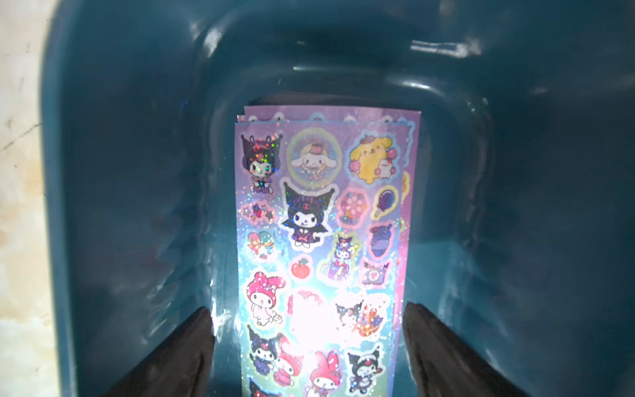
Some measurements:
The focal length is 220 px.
### I need the approach-axis distance from the fingertips to the storage box seen at column 120, row 171. Report lengths in mm.
6

### Where do I need to move, side to side and up and down, to be pointing at the storage box seen at column 120, row 171, in mm?
left 64, up 60

